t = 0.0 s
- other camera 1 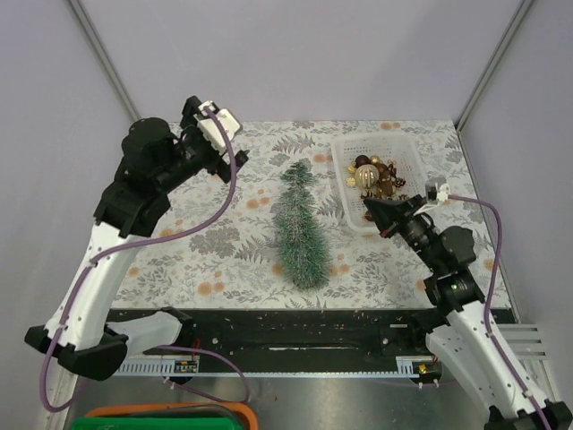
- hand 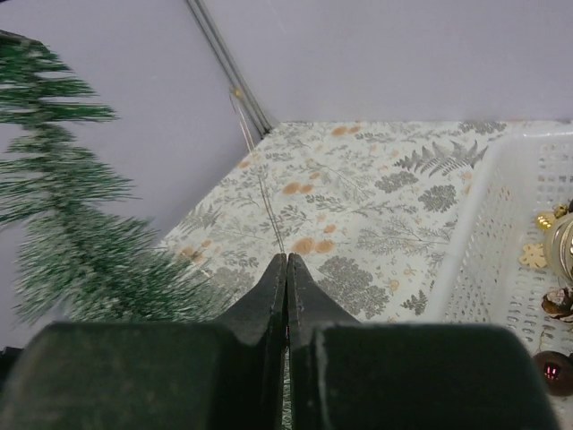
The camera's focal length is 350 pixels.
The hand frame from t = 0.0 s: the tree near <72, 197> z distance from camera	8 inches
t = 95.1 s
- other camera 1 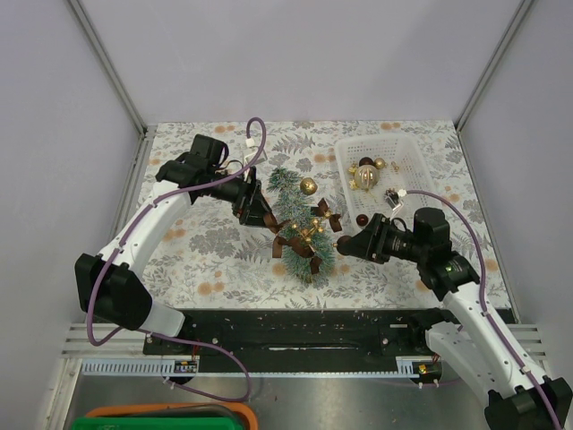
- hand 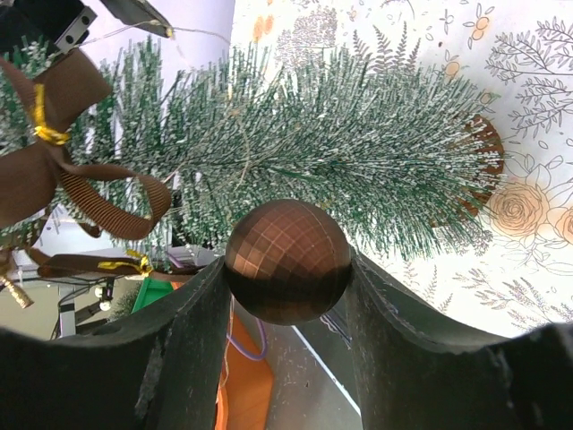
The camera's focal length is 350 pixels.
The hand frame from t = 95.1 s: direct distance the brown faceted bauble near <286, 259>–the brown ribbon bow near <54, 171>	3 inches
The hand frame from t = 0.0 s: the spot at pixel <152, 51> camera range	32 inches
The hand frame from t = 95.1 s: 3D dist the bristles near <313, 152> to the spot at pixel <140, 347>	6 inches
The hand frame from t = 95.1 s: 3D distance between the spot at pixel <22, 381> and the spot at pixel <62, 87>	5 inches
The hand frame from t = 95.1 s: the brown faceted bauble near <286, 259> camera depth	5 inches
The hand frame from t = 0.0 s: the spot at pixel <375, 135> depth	30 inches
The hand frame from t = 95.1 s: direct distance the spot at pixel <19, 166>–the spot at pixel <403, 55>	13 inches
